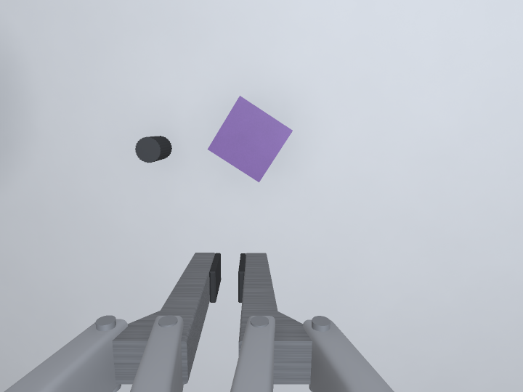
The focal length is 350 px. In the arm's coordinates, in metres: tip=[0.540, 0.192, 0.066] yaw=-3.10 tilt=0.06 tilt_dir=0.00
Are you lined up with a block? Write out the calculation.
Block: at (249, 139)
Where the gripper would land: (254, 194)
Error right in the picture ≈ -0.001 m
Error up in the picture ≈ 0.047 m
Picture right, in the arm's axes = (cos(yaw), sin(yaw)) = (cos(-3.10), sin(-3.10)) = (-0.999, -0.042)
Picture up, in the arm's axes = (-sin(yaw), cos(yaw)) = (0.042, -0.999)
Move = error right × picture right + error up × picture up = -0.001 × (-0.999, -0.042) + 0.047 × (0.042, -0.999) = (0.003, -0.047) m
New position = tip + move = (0.540, 0.192) + (0.003, -0.047) = (0.543, 0.145) m
Length of the move = √(0.003² + (-0.047)²) = 0.047 m
Lined up (within 0.02 m)? 0.047 ≥ 0.02, so no
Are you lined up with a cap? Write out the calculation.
Cap: at (153, 149)
Where the gripper would land: (254, 194)
Error right in the picture ≈ -0.072 m
Error up in the picture ≈ 0.038 m
Picture right, in the arm's axes = (cos(yaw), sin(yaw)) = (cos(-3.10), sin(-3.10)) = (-0.999, -0.042)
Picture up, in the arm's axes = (-sin(yaw), cos(yaw)) = (0.042, -0.999)
Move = error right × picture right + error up × picture up = -0.072 × (-0.999, -0.042) + 0.038 × (0.042, -0.999) = (0.074, -0.035) m
New position = tip + move = (0.540, 0.192) + (0.074, -0.035) = (0.614, 0.157) m
Length of the move = √(0.074² + (-0.035)²) = 0.082 m
Lined up (within 0.02 m)? 0.082 ≥ 0.02, so no
